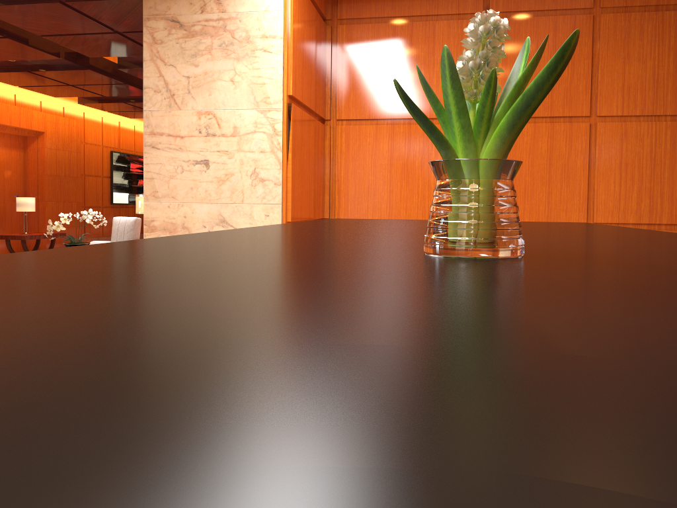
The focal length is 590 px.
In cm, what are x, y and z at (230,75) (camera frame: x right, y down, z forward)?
(-69, -98, 371)

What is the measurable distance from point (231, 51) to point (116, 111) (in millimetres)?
10912

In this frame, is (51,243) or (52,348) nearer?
(52,348)

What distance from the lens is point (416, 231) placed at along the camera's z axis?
47.9 inches

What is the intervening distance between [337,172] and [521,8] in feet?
6.15

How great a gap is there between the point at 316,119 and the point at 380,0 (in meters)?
1.09

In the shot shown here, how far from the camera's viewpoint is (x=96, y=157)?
1524 centimetres

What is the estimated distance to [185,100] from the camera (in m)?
3.77

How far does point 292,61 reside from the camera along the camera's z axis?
3.69 metres

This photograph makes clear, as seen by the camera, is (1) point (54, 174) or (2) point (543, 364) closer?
(2) point (543, 364)

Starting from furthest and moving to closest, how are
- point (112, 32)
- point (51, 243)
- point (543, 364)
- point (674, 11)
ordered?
point (51, 243)
point (112, 32)
point (674, 11)
point (543, 364)

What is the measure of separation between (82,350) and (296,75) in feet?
12.3

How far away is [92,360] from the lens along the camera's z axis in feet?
0.63

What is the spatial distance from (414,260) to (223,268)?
19cm

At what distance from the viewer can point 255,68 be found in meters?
3.68

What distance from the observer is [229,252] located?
63 centimetres

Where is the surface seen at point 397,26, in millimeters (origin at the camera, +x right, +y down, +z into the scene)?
(466, -1605, 4617)

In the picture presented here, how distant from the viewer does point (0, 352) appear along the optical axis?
202 mm

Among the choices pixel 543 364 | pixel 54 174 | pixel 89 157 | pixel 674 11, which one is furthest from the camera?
pixel 89 157

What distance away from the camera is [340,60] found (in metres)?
4.71

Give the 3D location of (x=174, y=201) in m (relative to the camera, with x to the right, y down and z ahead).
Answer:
(-1.07, -0.19, 3.81)

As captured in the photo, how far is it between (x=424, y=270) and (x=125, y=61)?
9.68 m

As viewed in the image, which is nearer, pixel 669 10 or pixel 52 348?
pixel 52 348
